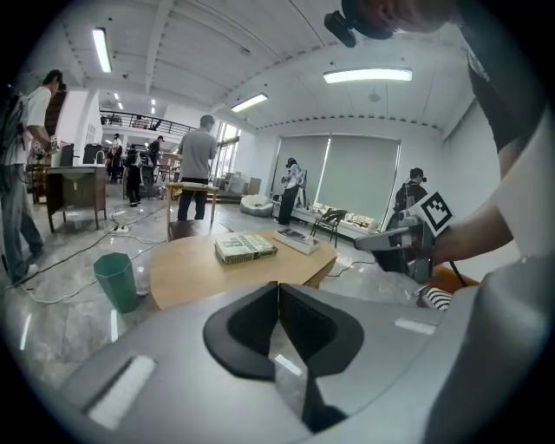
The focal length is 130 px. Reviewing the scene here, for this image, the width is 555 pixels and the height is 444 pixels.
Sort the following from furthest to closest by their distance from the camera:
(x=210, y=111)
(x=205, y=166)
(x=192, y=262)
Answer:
(x=210, y=111), (x=205, y=166), (x=192, y=262)

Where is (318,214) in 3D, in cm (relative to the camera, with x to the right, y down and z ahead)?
(110.6, -13.5, 331.9)

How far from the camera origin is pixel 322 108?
2.49m

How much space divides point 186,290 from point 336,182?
3.56 meters

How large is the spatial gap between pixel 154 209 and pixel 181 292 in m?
2.81

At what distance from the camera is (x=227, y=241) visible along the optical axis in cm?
57.1

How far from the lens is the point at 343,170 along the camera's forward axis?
2989mm

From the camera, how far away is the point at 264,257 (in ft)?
1.88

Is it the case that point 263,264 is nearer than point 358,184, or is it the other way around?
point 263,264

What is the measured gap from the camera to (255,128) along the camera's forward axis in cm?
442.5

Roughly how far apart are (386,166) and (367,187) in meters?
0.68

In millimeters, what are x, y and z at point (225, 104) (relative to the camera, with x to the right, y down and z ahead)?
(-1337, -3064, 2666)

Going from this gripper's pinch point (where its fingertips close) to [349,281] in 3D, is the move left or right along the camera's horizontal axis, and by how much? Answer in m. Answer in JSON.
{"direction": "right", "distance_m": 0.815}

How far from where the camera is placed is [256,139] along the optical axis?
183.72 inches

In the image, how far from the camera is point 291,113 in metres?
3.00

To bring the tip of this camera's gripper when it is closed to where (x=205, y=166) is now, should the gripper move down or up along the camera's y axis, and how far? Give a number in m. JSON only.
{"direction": "up", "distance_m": 0.762}

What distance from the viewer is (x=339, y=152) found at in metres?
3.01

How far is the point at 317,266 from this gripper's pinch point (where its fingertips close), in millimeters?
545

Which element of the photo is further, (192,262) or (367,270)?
(367,270)

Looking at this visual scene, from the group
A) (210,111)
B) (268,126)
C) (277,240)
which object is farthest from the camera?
(268,126)

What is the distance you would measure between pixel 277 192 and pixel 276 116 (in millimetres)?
2420

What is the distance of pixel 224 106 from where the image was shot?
8.972 feet

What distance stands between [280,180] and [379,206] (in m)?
3.01

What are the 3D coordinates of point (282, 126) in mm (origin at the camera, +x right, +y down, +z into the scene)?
(199, -3164, 3856)

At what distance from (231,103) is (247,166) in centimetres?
246.0

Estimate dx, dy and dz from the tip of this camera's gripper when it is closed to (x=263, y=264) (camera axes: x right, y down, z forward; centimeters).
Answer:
(-6.3, 13.1, 41.6)

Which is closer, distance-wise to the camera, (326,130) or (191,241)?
(191,241)
